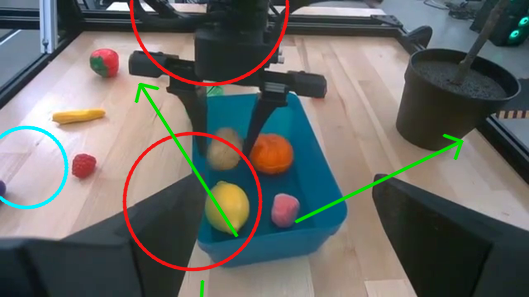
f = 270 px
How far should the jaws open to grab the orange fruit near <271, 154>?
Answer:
49 mm
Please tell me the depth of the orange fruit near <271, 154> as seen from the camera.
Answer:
303 mm
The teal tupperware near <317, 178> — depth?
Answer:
278 mm
